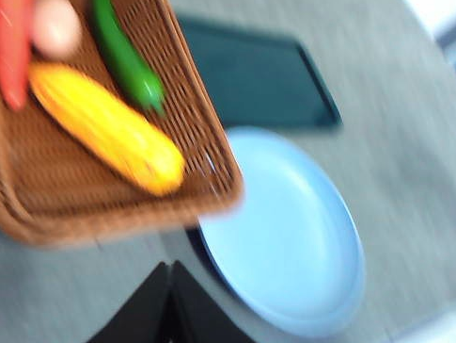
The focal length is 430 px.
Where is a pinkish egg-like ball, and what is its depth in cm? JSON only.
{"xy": [55, 24], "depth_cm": 35.3}
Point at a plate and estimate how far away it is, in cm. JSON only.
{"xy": [290, 236], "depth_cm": 44.3}
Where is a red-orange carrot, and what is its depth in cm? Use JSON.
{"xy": [8, 19], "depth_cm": 33.3}
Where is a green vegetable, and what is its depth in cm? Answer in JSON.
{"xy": [126, 57], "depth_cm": 38.9}
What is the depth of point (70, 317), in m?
0.295
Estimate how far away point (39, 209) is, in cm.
30.7
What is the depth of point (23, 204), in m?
0.304
